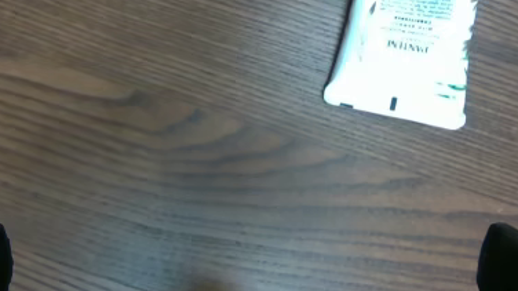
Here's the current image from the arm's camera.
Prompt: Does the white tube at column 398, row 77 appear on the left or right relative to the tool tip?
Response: right

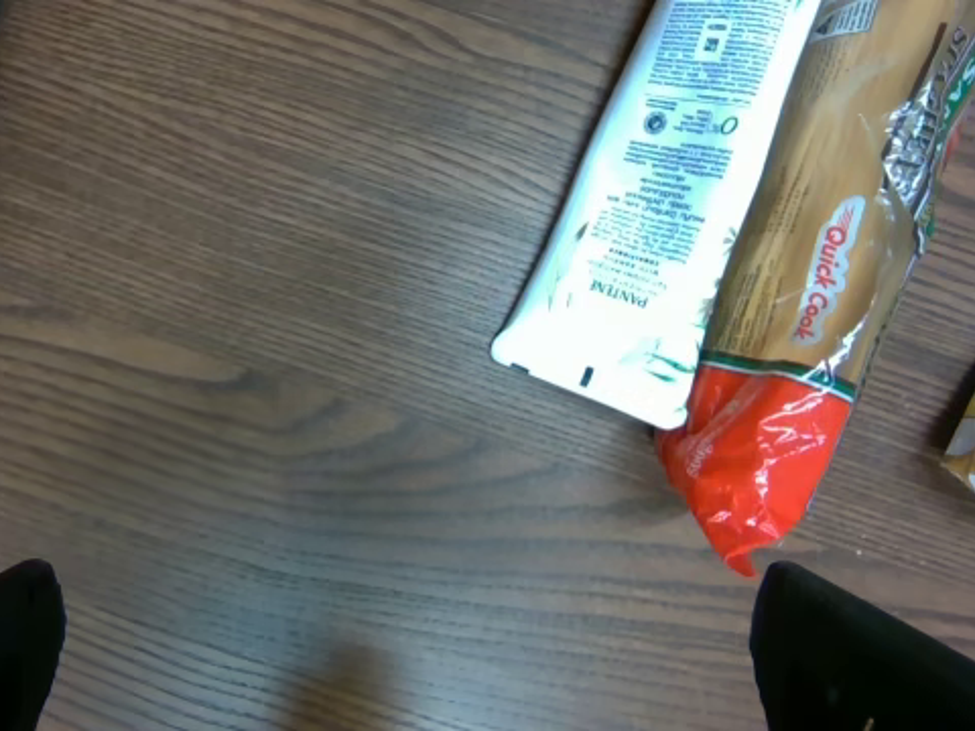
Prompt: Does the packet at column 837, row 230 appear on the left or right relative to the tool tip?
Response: right

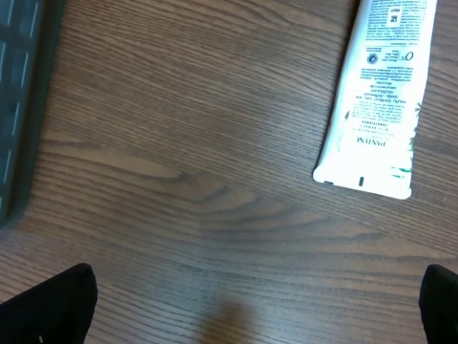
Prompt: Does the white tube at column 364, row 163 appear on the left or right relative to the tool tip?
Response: right

